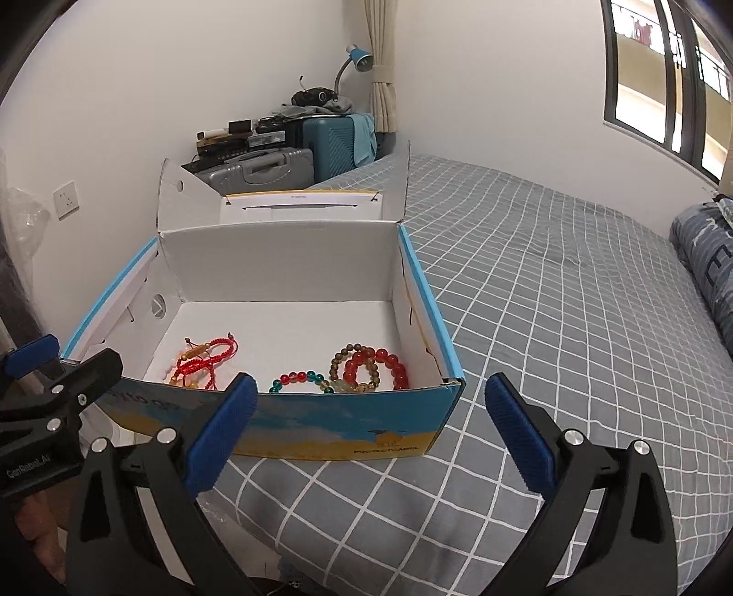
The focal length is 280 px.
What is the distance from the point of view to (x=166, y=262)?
31.8 centimetres

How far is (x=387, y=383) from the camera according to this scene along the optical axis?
28.8cm

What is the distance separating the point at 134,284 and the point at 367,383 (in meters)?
0.302

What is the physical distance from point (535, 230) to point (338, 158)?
0.780 metres

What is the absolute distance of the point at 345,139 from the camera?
101.1 centimetres

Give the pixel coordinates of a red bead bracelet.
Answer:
[380, 366]

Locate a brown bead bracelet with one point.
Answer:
[344, 361]

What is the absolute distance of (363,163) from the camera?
116.9cm

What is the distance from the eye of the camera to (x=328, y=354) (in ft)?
1.035

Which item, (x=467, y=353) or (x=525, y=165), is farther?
(x=525, y=165)

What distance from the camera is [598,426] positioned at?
0.738 ft

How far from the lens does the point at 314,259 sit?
35.1 centimetres

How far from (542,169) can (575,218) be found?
0.304 m

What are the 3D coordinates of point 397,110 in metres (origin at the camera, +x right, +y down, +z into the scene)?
(0.112, -0.916, 1.150)

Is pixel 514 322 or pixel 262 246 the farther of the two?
pixel 514 322

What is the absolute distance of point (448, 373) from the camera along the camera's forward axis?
0.550 feet

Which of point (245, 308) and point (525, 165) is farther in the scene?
point (525, 165)

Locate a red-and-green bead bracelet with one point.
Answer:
(297, 378)

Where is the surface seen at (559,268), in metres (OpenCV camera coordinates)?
(0.423, -0.069, 0.545)

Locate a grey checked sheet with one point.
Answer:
(572,321)

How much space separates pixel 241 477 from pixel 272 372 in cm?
12.3
